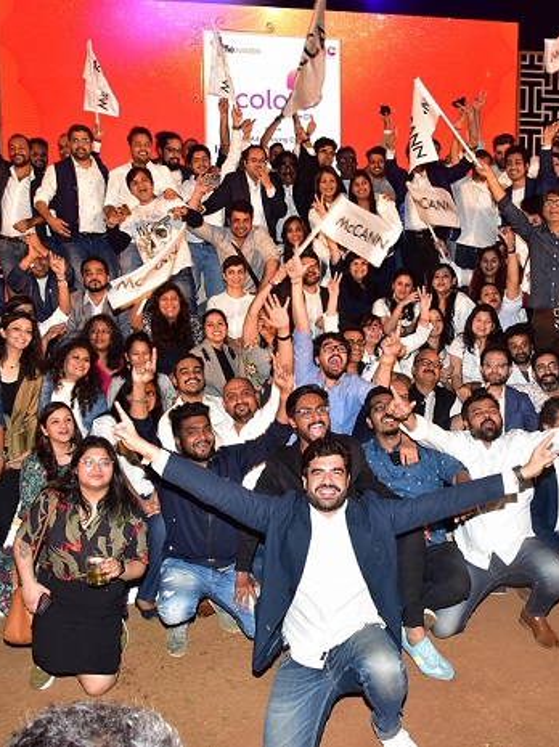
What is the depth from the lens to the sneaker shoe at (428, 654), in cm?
322.9
